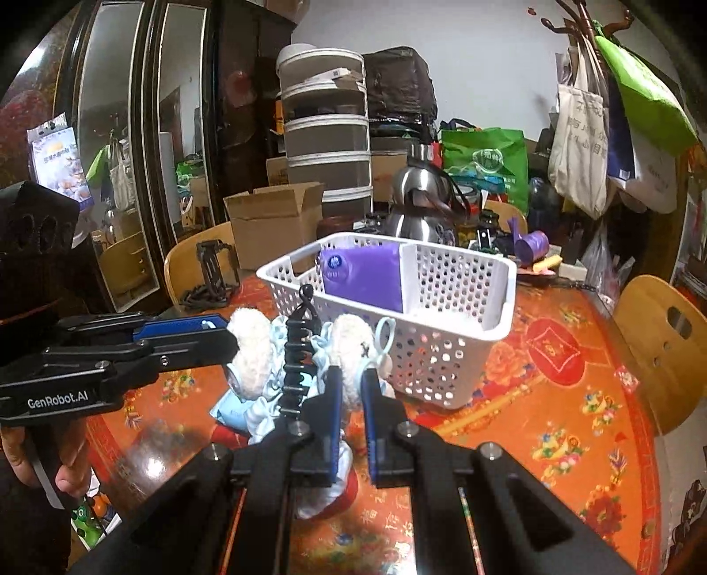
Q1. Say which is nearer to the lens: the spot at pixel <560, 320> or the spot at pixel <240, 186>.
A1. the spot at pixel <560, 320>

Q2. Distance from camera to the spot at pixel <444, 300>: does it exceed 9.1 inches?
A2. yes

Q3. The spot at pixel <447, 359> — depth?
A3. roughly 9.3 inches

Q4. When you look at this photo, can you tell me which of the two, the spot at pixel <264, 77> or the spot at pixel <429, 527>, is positioned farther away from the camera that took it?
A4. the spot at pixel <264, 77>

Q5. Distance of the spot at pixel <486, 393> from the lens?
A5. roughly 11.6 inches

Q6. Estimate how far the spot at pixel <447, 359> lies from the spot at pixel <264, 77> in the physical scene.
A6. roughly 59.4 inches

Q7. How far is the spot at pixel <240, 186> from the spot at pixel <486, 393>?
A7. roughly 48.7 inches

